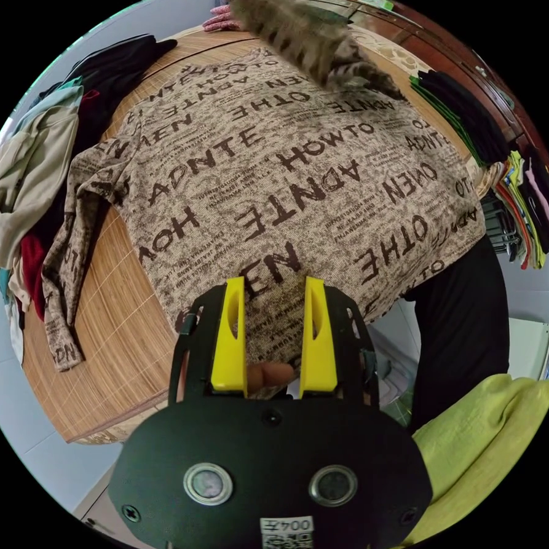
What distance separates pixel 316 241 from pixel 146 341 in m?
0.35

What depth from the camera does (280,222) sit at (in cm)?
26.7

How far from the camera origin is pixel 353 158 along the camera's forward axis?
10.84 inches

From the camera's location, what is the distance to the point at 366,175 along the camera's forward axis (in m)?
0.27

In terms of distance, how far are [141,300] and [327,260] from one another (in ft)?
1.09

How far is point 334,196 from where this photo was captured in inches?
10.52

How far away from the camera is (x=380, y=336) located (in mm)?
824

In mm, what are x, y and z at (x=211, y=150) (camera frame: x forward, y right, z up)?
(278, -121, 242)

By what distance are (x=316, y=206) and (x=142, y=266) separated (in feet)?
1.02

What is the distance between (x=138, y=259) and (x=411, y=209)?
54.1 centimetres

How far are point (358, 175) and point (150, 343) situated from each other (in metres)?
0.49

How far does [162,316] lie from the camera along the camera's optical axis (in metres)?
0.26

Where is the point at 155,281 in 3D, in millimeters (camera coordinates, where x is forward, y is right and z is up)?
(254, -202, -9)

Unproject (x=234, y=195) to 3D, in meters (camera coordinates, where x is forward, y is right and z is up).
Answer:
(0.272, -0.066, 0.134)

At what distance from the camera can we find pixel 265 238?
0.27 m

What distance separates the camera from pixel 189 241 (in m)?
0.27

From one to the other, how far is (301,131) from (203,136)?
20.0 centimetres

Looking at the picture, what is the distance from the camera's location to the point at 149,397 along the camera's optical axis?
0.25m
